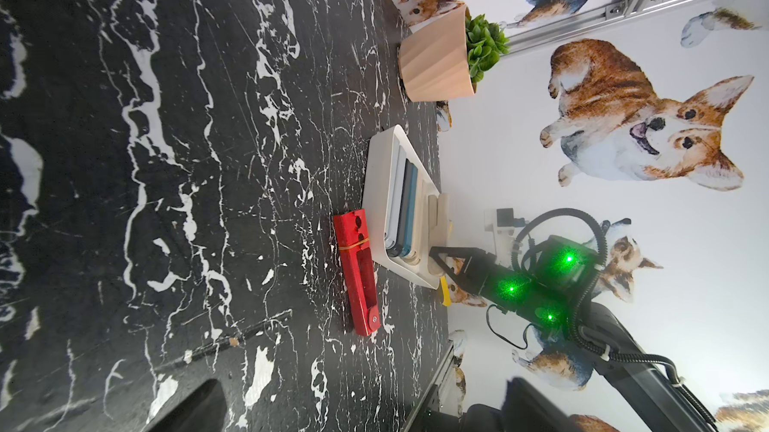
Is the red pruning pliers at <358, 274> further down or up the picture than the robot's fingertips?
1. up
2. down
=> 1
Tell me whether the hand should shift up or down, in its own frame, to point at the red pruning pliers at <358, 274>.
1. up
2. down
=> 2
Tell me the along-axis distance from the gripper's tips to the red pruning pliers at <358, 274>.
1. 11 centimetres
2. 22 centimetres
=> 2
